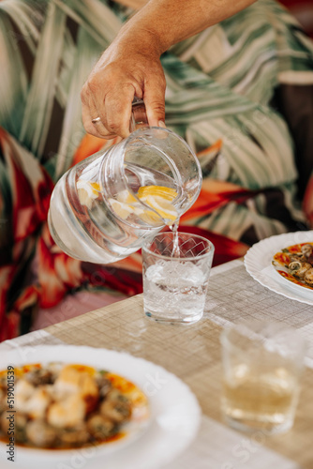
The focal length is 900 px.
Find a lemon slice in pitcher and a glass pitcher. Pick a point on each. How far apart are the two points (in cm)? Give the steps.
Lemon slice in pitcher: pixel (158, 203), depth ≈ 95.7 cm
Glass pitcher: pixel (125, 194), depth ≈ 92.7 cm
Gap in the image plane ≈ 3.6 cm
Depth gap = 95.7 - 92.7 = 3.0 cm
Straight-line distance = √(gap in the image plane² + depth gap²) = √(3.6² + 3.0²) = 4.7 cm
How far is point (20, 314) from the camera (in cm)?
139.3
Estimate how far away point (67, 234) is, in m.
1.018
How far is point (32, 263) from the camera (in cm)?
141.6
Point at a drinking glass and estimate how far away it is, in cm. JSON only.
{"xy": [261, 375], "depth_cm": 78.5}
